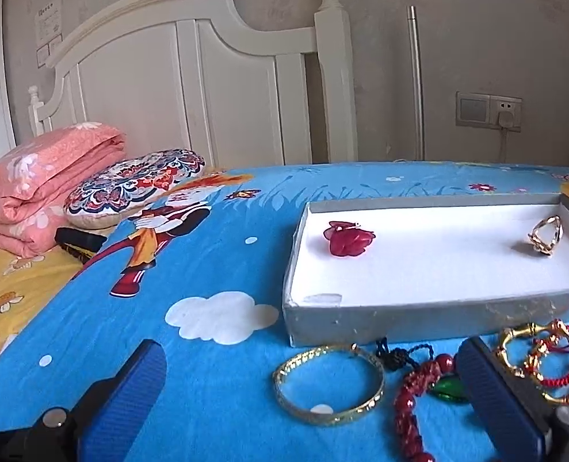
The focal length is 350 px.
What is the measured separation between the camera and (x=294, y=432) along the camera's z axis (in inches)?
6.34

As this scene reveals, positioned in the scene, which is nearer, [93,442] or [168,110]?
[93,442]

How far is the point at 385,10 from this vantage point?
29.75 inches

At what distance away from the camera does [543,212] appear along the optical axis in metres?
0.32

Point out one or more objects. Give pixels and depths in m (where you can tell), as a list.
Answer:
- shallow grey box (428,317): 0.196 m
- red ornament (348,238): 0.303 m
- gold openwork ring (546,237)
- gold bangle (331,386)
- dark red bead bracelet (434,432)

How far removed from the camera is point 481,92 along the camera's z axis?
0.75 metres

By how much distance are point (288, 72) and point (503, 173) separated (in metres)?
0.62

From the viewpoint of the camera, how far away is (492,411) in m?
0.07

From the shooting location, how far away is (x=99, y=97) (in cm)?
118.5

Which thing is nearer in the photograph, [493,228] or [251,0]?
[493,228]

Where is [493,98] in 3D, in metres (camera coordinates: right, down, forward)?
(0.519, -0.342, 0.739)

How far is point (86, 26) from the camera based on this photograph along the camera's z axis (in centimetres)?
103.1

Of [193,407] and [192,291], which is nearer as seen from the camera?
[193,407]

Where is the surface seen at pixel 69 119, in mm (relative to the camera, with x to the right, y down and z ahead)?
(-957, -498, 1311)

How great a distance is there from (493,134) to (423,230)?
2.133 ft

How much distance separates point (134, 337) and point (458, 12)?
93.6cm

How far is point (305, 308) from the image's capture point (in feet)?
0.68

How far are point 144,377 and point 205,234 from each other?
0.30 metres
